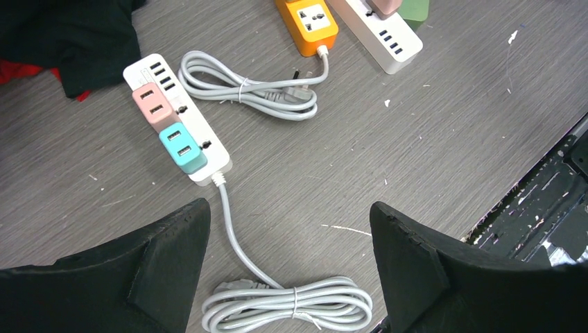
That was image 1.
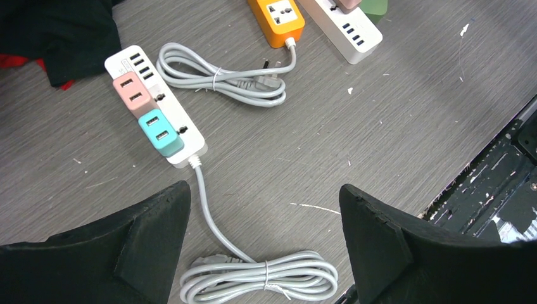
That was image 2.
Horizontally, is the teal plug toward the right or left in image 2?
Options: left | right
left
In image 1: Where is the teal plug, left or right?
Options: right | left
left
